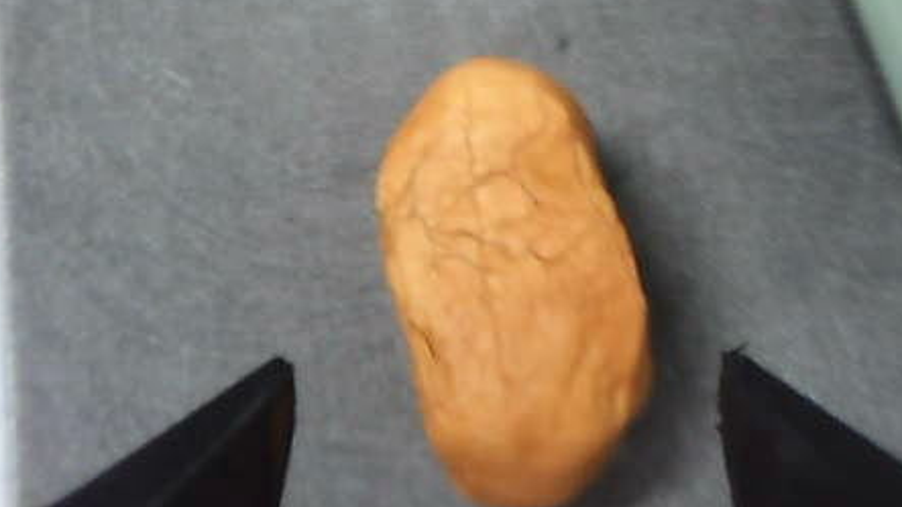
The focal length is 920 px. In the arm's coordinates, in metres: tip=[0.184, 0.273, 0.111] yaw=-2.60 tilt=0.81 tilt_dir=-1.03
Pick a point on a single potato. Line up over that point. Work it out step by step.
Single potato: at (514, 275)
Where the gripper would land: (507, 439)
Offset right in the picture ≈ 0.001 m
Offset up in the picture ≈ 0.029 m
Picture right, in the arm's axes = (cos(yaw), sin(yaw)) = (cos(-2.60), sin(-2.60)) = (-0.857, -0.516)
Picture up, in the arm's axes = (-sin(yaw), cos(yaw)) = (0.516, -0.857)
Move = offset right × picture right + offset up × picture up = 0.001 × (-0.857, -0.516) + 0.029 × (0.516, -0.857) = (0.014, -0.025) m
Target = tip + move = (0.184, 0.273) + (0.014, -0.025) = (0.198, 0.248) m
Distance to move = √(0.014² + (-0.025)²) = 0.029 m
Lined up to begin with (within 0.02 m)? 0.029 ≥ 0.02, so no
